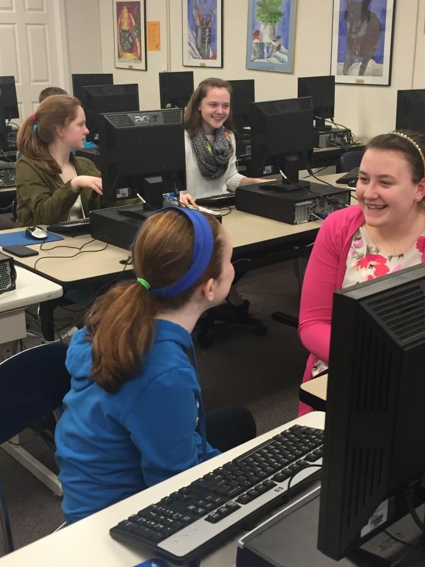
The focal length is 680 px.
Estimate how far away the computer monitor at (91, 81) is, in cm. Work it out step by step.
Endpoints: (72, 83), (113, 83)
True size ≈ 37.0 cm
Size in the image = 113 - 72 = 41 px
Distance = focal length × true size / size in the image = 680 × 37.0 / 41 = 613.7 cm
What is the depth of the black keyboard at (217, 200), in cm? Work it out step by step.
Endpoints: (196, 204), (235, 196)
True size ≈ 19.5 cm
Size in the image = √((235 - 196)² + (204 - 196)²) = 40 px
Distance = focal length × true size / size in the image = 680 × 19.5 / 40 = 331.5 cm
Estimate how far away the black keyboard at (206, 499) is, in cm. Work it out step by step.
Endpoints: (121, 543), (323, 429)
True size ≈ 37.8 cm
Size in the image = √((323 - 121)² + (543 - 429)²) = 232 px
Distance = focal length × true size / size in the image = 680 × 37.8 / 232 = 110.8 cm
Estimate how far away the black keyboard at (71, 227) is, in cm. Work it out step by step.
Endpoints: (47, 229), (89, 222)
True size ≈ 18.2 cm
Size in the image = √((89 - 47)² + (229 - 222)²) = 43 px
Distance = focal length × true size / size in the image = 680 × 18.2 / 43 = 287.8 cm
